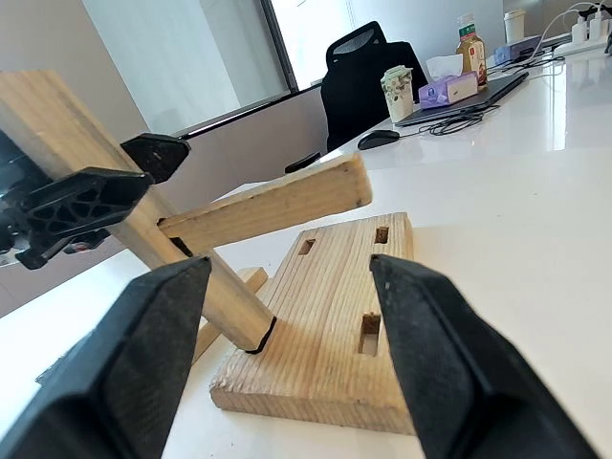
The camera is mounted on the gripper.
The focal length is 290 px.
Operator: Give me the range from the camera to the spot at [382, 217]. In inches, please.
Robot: 11.6 inches.
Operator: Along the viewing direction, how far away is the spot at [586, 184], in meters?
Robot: 0.293 meters, roughly.
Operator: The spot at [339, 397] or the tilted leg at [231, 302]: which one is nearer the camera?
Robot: The spot at [339, 397] is the nearer one.
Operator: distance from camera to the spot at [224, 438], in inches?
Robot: Looks like 7.3 inches.
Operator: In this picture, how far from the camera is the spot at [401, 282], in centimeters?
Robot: Its depth is about 7.8 centimeters.
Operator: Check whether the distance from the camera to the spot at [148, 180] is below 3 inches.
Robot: no
